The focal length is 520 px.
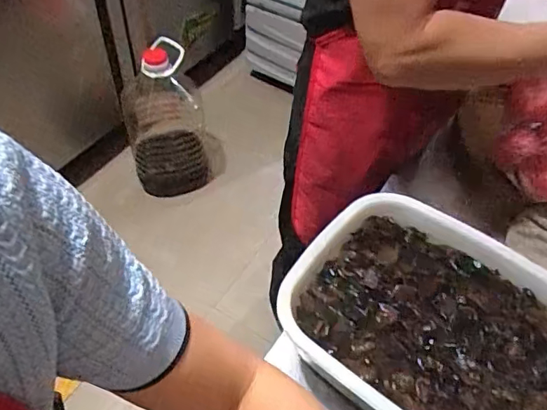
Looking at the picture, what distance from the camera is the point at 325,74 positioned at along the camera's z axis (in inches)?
31.24

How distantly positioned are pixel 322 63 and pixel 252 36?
1.380 metres

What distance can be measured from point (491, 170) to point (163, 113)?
1.226 m

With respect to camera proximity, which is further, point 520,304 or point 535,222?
point 535,222

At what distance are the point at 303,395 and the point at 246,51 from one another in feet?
6.251

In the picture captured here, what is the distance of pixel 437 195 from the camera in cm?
81.9

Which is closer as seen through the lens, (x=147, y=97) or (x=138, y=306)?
(x=138, y=306)

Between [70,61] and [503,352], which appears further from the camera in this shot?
[70,61]

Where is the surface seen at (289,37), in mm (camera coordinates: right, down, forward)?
(61, -622, 1931)

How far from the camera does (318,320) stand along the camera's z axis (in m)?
0.594

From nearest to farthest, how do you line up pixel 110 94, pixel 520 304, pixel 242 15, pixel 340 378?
pixel 340 378 → pixel 520 304 → pixel 110 94 → pixel 242 15

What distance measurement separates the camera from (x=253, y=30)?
2.072 meters

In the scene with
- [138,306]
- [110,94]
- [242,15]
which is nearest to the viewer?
[138,306]

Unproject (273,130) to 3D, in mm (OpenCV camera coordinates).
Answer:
(1, -260, 1807)

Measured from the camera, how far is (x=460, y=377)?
557mm

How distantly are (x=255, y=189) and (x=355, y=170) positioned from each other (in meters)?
0.993

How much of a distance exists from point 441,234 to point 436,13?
269mm

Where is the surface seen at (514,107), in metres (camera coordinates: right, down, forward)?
(0.379, -0.153, 0.816)

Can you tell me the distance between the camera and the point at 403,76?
0.619 meters

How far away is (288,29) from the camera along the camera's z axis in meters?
1.933

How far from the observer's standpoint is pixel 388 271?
641 mm

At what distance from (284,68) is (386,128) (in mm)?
1314

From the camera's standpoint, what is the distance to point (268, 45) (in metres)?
2.040
